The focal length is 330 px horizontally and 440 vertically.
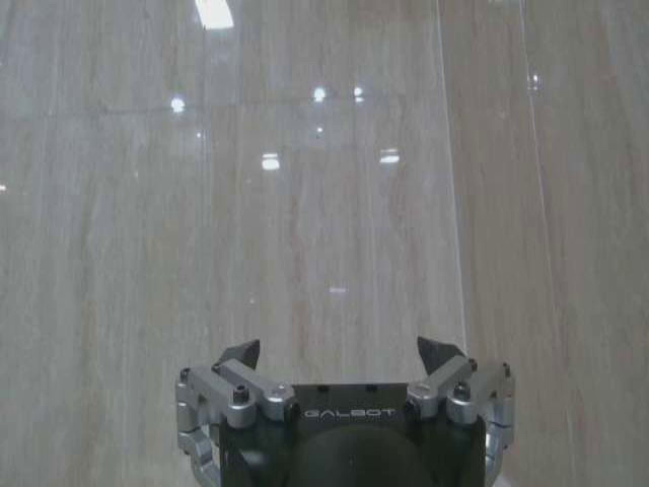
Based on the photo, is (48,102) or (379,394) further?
(48,102)

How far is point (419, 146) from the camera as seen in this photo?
0.636 m

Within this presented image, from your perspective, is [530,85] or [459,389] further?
[530,85]

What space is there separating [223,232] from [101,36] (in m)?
0.413

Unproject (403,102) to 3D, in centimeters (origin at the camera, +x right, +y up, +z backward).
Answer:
(14.2, 21.5, -64.7)

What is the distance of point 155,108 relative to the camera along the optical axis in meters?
0.655

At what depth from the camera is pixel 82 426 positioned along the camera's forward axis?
1.942 feet

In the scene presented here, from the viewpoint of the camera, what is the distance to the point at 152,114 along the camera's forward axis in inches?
25.75

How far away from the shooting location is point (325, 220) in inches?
24.60

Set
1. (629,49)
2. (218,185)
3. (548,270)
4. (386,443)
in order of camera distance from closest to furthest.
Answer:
(386,443) < (629,49) < (548,270) < (218,185)

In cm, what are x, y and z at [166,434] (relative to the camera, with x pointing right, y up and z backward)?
(-29.4, -24.9, -58.8)

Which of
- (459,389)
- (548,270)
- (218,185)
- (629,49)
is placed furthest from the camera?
(218,185)

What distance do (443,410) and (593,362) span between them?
0.274 meters

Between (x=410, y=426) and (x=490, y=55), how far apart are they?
1.613 ft

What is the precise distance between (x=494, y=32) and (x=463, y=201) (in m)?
0.210

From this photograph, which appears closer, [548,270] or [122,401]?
[548,270]

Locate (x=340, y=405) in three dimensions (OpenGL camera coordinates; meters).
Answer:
(0.004, -0.046, -0.129)

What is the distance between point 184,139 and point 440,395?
0.645 m

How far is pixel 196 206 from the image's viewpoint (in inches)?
24.88

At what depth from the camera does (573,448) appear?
0.345 metres

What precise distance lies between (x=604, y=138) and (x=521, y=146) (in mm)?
126

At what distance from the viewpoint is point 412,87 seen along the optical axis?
0.651m

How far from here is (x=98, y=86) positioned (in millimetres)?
663
